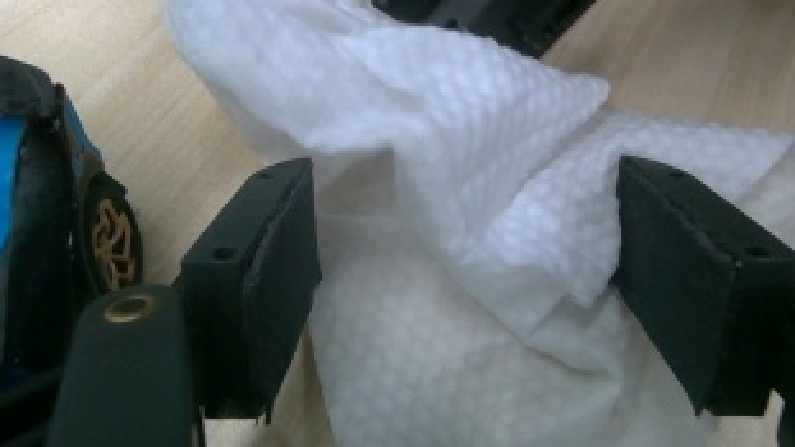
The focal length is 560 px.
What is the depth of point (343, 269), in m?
0.091
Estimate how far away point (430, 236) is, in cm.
8.1
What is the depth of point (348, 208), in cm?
9.2
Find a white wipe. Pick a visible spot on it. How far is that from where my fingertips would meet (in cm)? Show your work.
Where the fingertips would meet: at (459, 200), depth ≈ 11.4 cm
White wipe: at (484, 241), depth ≈ 8.2 cm
Forward = object depth − fingertip depth = 8.2 − 11.4 = -3.2 cm
Right of the fingertips ≈ 0.1 cm
Down from the fingertips ≈ 0.4 cm
Straight-line distance = √(forward² + right² + down²) = √((-3.2)² + 0.1² + 0.4²) = 3.2 cm
